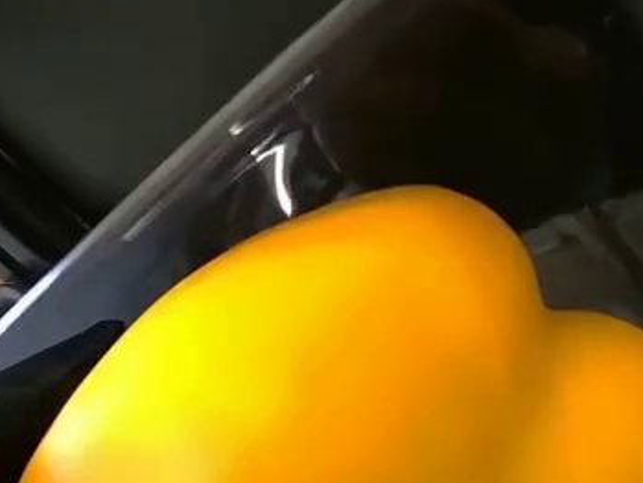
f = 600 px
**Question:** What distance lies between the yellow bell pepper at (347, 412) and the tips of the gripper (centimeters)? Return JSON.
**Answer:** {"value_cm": 5.1}

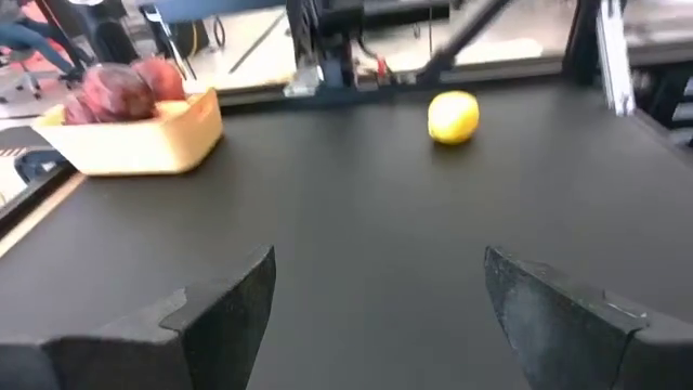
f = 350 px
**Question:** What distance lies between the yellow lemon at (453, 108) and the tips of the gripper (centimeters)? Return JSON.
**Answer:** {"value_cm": 33.6}

